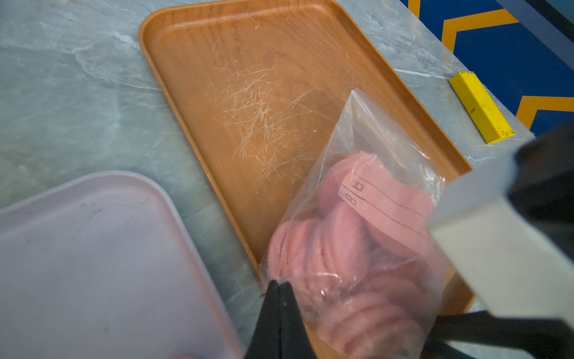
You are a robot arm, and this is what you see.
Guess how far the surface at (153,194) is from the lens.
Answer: Seen from the camera, the surface at (153,194) lies at a depth of 12.6 cm.
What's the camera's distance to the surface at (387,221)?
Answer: The surface at (387,221) sits 11.7 cm from the camera.
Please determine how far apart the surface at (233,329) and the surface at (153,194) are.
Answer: The distance of the surface at (233,329) from the surface at (153,194) is about 8.9 cm.
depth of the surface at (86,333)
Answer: The distance between the camera and the surface at (86,333) comes out to 9.9 cm.
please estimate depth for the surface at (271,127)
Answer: The depth of the surface at (271,127) is 16.6 cm.
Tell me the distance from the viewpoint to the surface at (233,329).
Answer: Looking through the camera, the surface at (233,329) is about 11.2 cm away.
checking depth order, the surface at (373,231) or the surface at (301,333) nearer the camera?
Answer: Of the surface at (373,231) and the surface at (301,333), the camera is closer to the surface at (301,333).
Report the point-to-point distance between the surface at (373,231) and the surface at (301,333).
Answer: The estimated distance from the surface at (301,333) to the surface at (373,231) is 7.1 cm.
